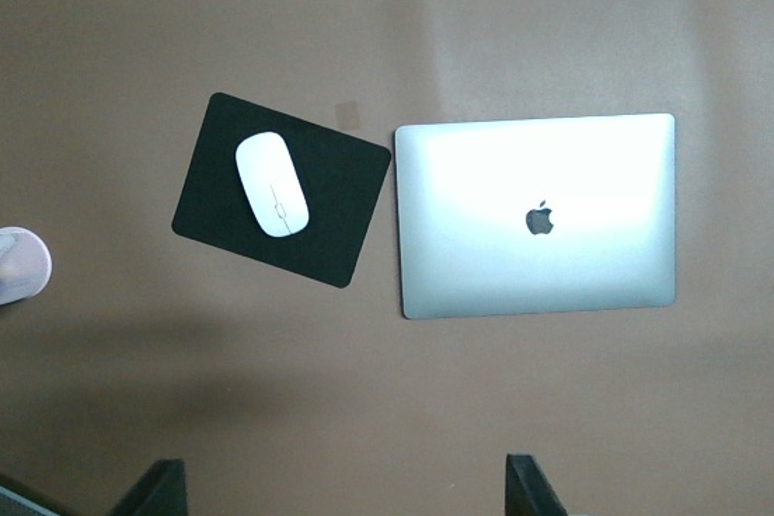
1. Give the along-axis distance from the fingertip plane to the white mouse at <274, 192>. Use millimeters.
The white mouse at <274, 192> is 421 mm ahead.
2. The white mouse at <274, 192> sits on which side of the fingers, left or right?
Looks like left.
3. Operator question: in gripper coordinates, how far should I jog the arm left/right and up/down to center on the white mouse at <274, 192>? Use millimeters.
It's 106 mm left and 100 mm up.
